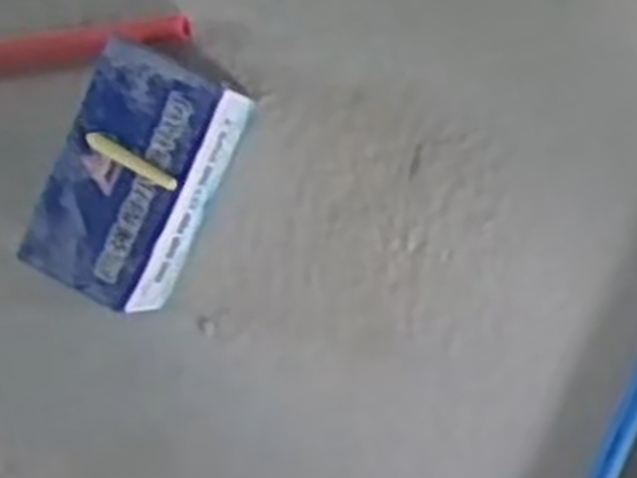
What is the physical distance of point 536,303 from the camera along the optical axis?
889 mm

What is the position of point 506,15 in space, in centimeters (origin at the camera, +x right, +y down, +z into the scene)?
(14.0, -16.6, 89.3)

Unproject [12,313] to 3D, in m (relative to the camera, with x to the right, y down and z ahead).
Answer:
(-0.250, 0.063, 1.026)

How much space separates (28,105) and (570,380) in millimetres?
479

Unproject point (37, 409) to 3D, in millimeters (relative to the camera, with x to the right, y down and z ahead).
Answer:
(-227, 141, 1011)

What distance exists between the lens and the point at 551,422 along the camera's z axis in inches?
34.72

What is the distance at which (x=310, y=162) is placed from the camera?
0.93m

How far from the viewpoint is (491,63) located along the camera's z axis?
2.941ft

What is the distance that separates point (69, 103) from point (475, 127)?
32.2 centimetres

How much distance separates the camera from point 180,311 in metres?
0.96

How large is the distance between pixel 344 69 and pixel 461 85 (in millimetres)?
90

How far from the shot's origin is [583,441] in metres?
0.88

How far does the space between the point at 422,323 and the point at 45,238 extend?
28.7 centimetres

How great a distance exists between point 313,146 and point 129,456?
0.29 m

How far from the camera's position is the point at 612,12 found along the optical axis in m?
0.87

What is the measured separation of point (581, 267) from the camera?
2.894 ft

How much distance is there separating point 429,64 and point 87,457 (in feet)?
1.36

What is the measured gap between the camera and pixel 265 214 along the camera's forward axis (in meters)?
0.94
